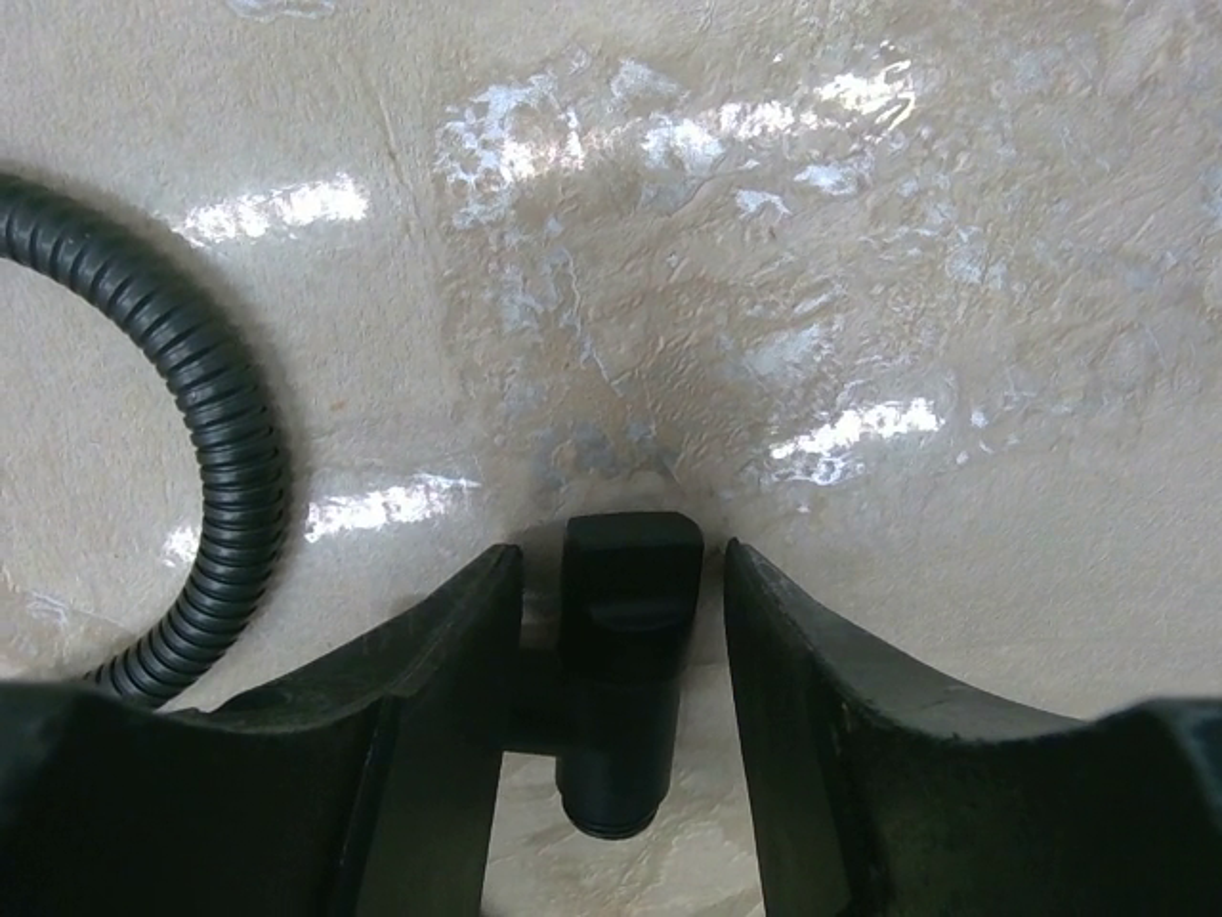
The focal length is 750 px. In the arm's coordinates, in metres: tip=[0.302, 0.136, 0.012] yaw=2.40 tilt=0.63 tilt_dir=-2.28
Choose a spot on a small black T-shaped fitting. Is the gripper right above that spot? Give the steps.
Small black T-shaped fitting: pixel (625, 650)
Going straight down, the gripper lands at: (619, 560)
Gap right in the image: about 0.001 m
Gap up in the image: about -0.011 m
Image right, in the arm's axes = (cos(yaw), sin(yaw)) = (cos(2.40), sin(2.40)) = (-0.737, 0.675)
Image up, in the arm's axes = (-sin(yaw), cos(yaw)) = (-0.675, -0.737)
Move = gap right * image right + gap up * image up = 0.001 * (-0.737, 0.675) + (-0.011) * (-0.675, -0.737) = (0.007, 0.009) m
Goal = tip + move = (0.302, 0.136) + (0.007, 0.009) = (0.309, 0.145) m
Distance to move = sqrt(0.007^2 + 0.009^2) = 0.011 m
Lined up (within 0.02 m)? 0.011 < 0.02, so yes
